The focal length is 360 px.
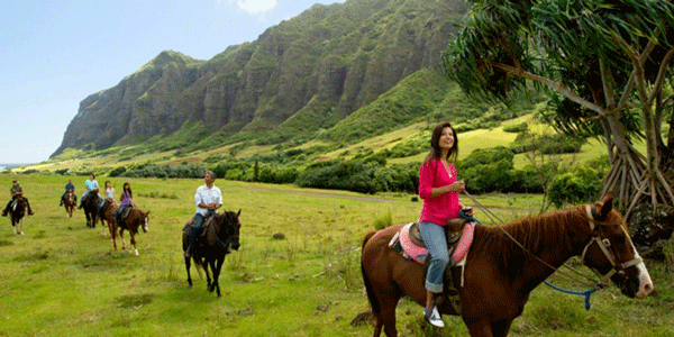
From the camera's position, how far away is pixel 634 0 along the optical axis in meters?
5.91

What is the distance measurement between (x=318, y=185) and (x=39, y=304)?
139 ft

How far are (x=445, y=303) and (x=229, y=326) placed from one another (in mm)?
4842

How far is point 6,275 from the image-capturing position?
10.6 meters

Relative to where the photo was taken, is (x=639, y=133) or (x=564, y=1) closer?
(x=564, y=1)

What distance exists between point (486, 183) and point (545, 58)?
2917 centimetres

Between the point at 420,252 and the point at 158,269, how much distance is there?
33.0 ft

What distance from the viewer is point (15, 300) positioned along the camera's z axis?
873 cm

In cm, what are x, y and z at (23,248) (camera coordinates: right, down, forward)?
(-1246, 319, 1409)

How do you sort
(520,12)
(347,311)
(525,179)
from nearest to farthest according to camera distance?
(347,311), (520,12), (525,179)

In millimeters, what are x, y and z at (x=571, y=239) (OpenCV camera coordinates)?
(2362, 719, 3580)

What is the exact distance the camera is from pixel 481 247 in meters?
4.14

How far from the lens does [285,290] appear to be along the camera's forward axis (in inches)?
365

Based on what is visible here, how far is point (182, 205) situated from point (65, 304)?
71.1ft

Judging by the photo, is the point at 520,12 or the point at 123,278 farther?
the point at 123,278

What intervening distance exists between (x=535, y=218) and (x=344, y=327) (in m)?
4.38

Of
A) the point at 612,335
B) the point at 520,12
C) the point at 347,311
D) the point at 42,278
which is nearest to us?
the point at 612,335

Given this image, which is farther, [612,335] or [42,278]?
[42,278]

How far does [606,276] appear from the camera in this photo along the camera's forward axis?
3.32m

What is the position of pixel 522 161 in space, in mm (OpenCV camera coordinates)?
(21765, -855, 41562)

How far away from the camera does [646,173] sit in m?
8.36

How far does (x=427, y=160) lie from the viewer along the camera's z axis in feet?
14.0

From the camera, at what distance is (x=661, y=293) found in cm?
696
